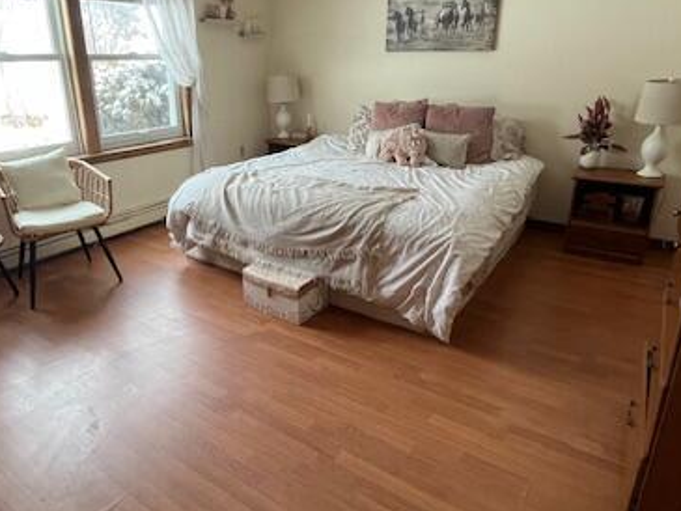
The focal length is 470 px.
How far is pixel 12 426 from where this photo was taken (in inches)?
70.2

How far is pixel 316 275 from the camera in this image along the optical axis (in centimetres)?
258

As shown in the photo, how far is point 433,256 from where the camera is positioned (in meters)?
2.29

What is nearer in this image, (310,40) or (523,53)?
(523,53)

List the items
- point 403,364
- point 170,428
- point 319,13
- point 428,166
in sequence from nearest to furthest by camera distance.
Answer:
point 170,428
point 403,364
point 428,166
point 319,13

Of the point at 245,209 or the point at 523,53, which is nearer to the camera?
the point at 245,209

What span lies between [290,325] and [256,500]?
1.08 metres

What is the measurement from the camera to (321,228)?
2512mm

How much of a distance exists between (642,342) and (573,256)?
109cm

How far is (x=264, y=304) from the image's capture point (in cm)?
265

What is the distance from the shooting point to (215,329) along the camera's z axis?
2.50 metres

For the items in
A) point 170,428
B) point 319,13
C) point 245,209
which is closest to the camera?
point 170,428

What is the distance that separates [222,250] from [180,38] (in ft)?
6.56

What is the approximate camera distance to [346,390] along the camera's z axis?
2099 mm

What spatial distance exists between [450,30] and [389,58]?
578 mm

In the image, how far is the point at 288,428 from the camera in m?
1.88

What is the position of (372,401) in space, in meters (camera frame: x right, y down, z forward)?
(0.11, 0.60, 2.04)

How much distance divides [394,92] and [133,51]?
89.6 inches

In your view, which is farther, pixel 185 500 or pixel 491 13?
pixel 491 13

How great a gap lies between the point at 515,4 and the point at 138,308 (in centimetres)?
348

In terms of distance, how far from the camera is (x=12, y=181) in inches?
105

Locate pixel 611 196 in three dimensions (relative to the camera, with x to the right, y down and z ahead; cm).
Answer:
(185, -43, 348)

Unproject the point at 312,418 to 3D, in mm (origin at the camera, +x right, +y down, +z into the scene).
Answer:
(-129, 642, 1928)
